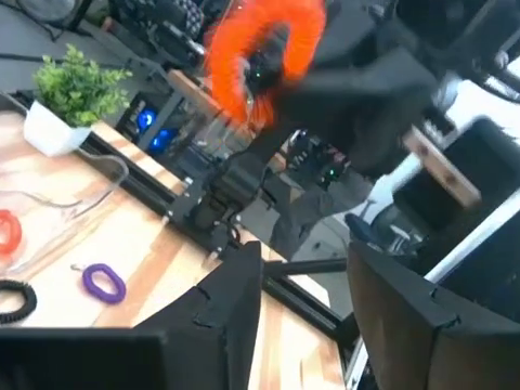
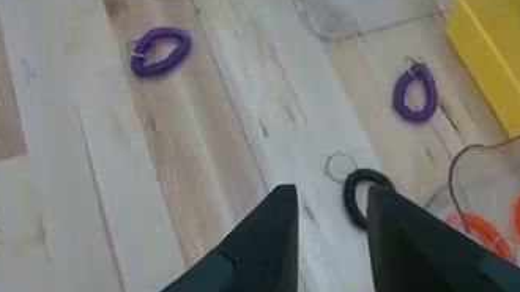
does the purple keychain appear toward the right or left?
right
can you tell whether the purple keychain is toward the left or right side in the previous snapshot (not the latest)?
left
